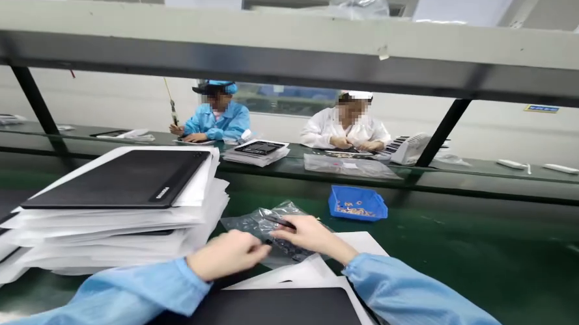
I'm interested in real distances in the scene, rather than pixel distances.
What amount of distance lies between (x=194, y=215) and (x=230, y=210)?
27.8 centimetres

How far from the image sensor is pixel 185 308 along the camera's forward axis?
0.510ft

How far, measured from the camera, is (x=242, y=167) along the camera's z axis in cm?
89.2

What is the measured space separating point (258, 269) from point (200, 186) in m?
0.186

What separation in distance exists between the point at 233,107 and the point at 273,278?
1457 mm

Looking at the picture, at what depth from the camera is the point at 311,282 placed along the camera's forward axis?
0.249 metres

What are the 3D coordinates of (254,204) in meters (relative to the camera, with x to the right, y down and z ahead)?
(-0.097, 0.156, 0.535)

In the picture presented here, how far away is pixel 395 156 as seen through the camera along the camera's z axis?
3.761 feet

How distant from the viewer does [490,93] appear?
3.160 feet

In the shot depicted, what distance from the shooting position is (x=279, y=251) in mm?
344

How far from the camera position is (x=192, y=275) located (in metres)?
0.180

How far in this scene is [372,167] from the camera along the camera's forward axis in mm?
1003

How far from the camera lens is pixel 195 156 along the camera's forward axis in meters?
0.383

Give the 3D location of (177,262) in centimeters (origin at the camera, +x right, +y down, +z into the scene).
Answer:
(-12.2, 14.3, 19.0)

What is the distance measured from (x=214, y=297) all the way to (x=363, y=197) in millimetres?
492

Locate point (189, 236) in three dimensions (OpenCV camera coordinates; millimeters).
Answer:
(-148, 145, 267)
